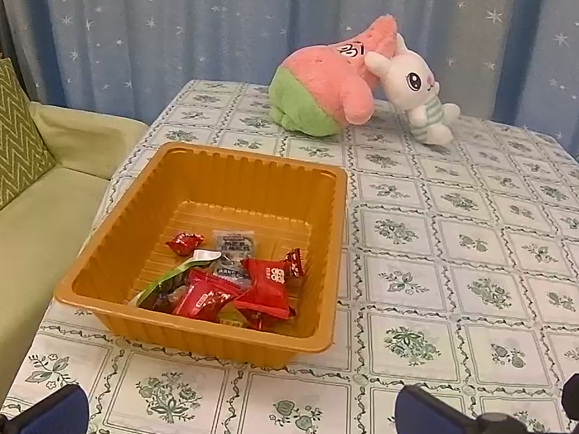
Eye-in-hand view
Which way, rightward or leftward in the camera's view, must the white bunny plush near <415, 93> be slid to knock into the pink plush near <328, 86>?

Leftward

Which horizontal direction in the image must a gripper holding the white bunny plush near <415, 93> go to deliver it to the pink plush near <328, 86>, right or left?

Left

